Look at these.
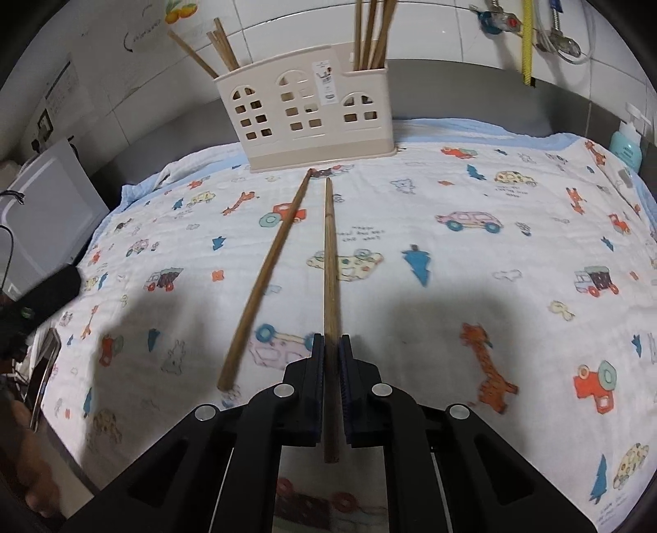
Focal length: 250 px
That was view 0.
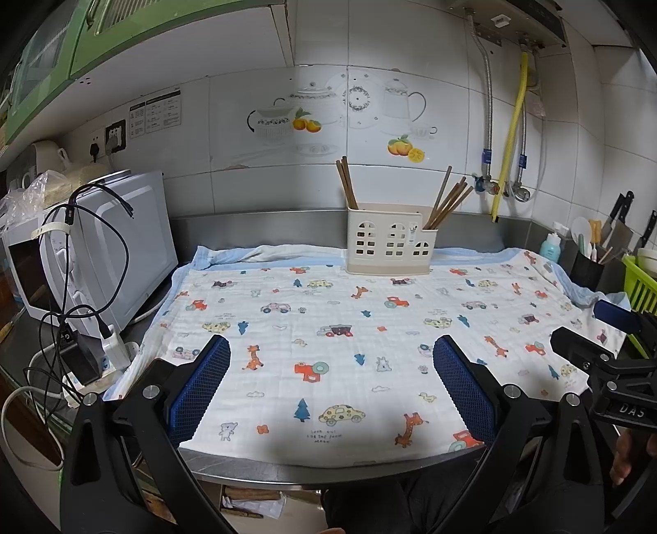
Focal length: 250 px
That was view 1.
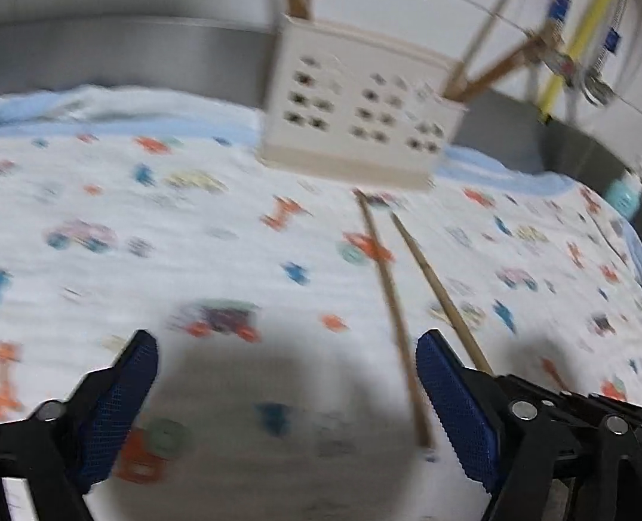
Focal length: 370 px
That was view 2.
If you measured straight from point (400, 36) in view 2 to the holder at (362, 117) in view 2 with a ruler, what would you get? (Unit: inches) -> It comes to 7.1 in.
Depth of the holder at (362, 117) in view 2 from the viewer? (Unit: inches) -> The depth is 12.5 in.
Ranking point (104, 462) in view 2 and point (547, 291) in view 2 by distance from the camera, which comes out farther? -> Point (547, 291) in view 2.
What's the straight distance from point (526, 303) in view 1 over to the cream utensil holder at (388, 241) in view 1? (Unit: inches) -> I get 13.6 in.
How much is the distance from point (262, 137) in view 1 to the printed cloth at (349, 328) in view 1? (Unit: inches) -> About 18.0 in, straight-line.
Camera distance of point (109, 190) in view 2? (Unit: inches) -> 10.2 in.
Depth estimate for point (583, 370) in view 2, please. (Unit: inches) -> 10.1 in.
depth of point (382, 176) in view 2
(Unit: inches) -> 14.5 in, roughly.
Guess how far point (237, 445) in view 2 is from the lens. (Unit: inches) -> I'd estimate 6.3 in.
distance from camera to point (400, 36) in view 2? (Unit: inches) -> Close to 15.6 in.
